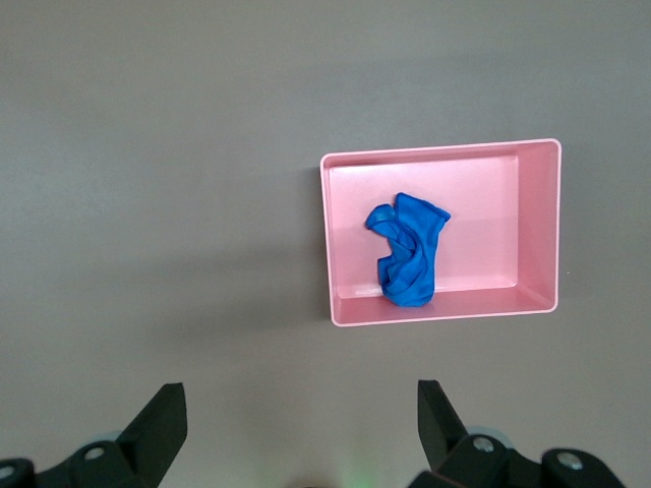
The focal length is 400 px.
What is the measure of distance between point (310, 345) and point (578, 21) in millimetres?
647

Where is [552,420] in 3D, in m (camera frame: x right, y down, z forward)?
(0.394, 0.306, 0.683)

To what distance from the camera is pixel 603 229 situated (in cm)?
62.8

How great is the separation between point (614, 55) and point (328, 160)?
464mm

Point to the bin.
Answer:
[332,245]

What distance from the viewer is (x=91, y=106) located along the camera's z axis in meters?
0.605

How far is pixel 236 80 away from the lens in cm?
59.7

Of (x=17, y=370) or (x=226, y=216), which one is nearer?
(x=226, y=216)

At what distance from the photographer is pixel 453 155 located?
58.8cm

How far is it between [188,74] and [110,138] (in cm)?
16.0

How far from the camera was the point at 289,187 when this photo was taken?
2.043 ft

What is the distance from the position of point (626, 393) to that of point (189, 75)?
0.894m

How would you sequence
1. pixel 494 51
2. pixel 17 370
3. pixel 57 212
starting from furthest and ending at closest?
pixel 17 370, pixel 57 212, pixel 494 51

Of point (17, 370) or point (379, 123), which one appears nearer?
point (379, 123)

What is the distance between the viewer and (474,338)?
66.0cm

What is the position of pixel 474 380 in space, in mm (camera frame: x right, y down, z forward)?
(251, 232, 672)

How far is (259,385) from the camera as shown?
2.221ft

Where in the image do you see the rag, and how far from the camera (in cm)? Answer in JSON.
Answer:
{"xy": [408, 249], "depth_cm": 60.5}

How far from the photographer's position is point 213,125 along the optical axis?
60.8 centimetres
